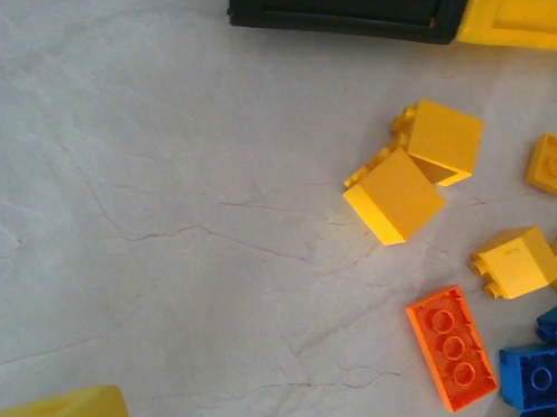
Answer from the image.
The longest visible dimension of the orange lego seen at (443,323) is 2.5in.
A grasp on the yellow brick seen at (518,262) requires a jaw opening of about 1.5in.
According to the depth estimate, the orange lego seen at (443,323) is 9.7in from the camera.
